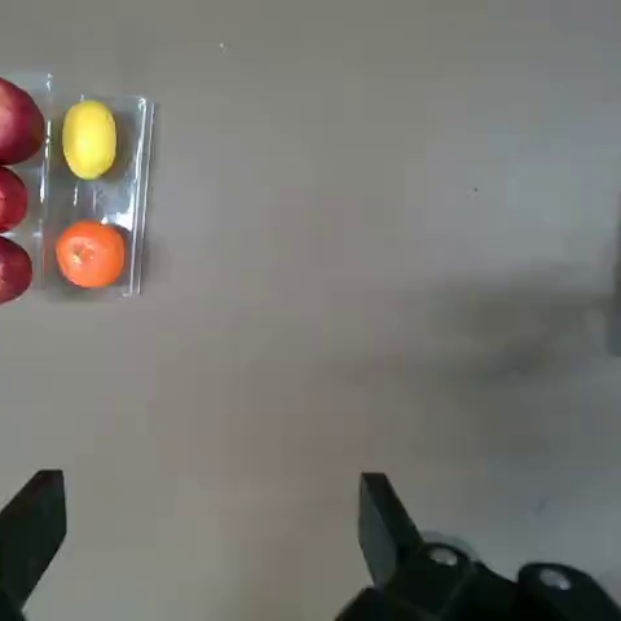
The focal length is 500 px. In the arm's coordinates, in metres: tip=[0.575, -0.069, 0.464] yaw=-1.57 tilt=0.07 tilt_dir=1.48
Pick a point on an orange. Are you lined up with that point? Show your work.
Orange: pixel (91, 246)
Spot straight below the gripper: (269, 313)
Error right in the image: about -0.192 m
Error up in the image: about 0.081 m
Image right, in the arm's axes = (cos(yaw), sin(yaw)) = (cos(-1.57), sin(-1.57)) = (0.001, -1.000)
Image up, in the arm's axes = (-sin(yaw), cos(yaw)) = (1.000, 0.001)
Move = error right * image right + error up * image up = -0.192 * (0.001, -1.000) + 0.081 * (1.000, 0.001) = (0.081, 0.192) m
New position = tip + move = (0.575, -0.069) + (0.081, 0.192) = (0.656, 0.123) m
Length of the move = sqrt(0.081^2 + 0.192^2) = 0.208 m
Lined up (within 0.02 m)? 0.208 >= 0.02, so no
